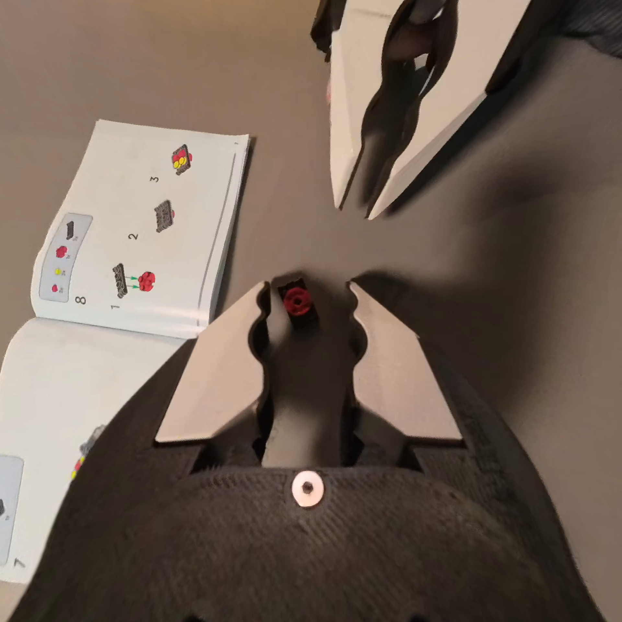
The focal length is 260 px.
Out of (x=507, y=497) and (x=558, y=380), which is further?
(x=558, y=380)

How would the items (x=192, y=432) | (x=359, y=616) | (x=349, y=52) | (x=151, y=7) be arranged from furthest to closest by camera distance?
(x=151, y=7)
(x=349, y=52)
(x=192, y=432)
(x=359, y=616)

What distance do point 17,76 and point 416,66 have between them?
278 millimetres

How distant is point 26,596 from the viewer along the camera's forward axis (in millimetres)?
41

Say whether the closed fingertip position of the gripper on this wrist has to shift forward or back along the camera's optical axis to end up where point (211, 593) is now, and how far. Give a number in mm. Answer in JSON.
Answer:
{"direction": "back", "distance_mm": 114}

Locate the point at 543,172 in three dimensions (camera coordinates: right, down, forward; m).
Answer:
(0.151, -0.090, 0.169)

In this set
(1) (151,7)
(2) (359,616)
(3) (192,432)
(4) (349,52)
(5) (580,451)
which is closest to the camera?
(2) (359,616)

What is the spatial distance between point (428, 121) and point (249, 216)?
0.349 feet

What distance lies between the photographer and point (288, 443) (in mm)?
144

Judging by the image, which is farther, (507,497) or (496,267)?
(496,267)

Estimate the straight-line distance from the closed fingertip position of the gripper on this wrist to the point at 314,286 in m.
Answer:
0.007

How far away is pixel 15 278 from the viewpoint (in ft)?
0.522

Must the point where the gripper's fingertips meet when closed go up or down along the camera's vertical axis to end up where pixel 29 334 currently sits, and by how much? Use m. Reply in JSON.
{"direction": "down", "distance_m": 0.028}

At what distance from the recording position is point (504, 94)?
0.585 ft

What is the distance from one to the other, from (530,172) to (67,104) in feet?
1.026

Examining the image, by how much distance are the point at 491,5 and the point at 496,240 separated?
0.352ft

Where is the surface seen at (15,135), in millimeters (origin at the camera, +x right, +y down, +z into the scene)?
(-198, -118, 175)

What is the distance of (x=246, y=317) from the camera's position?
104 mm

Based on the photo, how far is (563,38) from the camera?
0.607 feet

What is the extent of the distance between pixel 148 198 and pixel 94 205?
32 millimetres

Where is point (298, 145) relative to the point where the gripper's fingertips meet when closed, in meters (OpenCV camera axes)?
(-0.009, -0.095, 0.021)

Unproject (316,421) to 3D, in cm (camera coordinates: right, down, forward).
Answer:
(0.3, 6.2, 14.6)

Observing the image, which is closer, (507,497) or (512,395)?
(507,497)

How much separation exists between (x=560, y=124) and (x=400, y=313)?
0.560ft

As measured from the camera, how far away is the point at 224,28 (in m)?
0.188

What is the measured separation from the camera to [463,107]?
10.7cm

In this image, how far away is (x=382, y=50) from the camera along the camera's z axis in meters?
0.102
